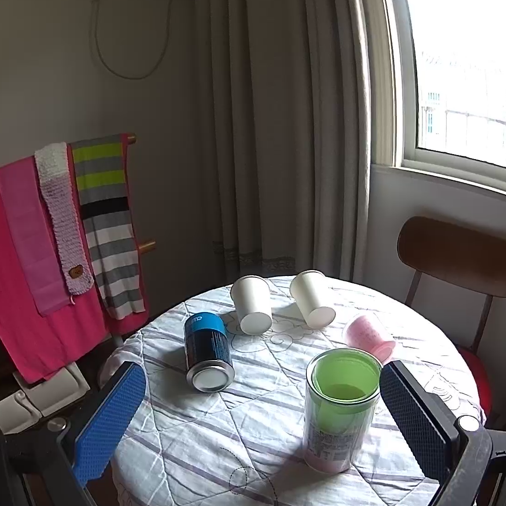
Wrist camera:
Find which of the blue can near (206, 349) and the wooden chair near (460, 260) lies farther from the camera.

the wooden chair

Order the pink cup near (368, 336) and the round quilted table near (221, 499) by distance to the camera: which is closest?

the round quilted table

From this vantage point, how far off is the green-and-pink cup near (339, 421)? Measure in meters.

about 0.199 m

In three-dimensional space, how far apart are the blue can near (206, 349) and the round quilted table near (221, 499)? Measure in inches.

about 7.3 in

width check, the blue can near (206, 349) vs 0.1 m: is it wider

no

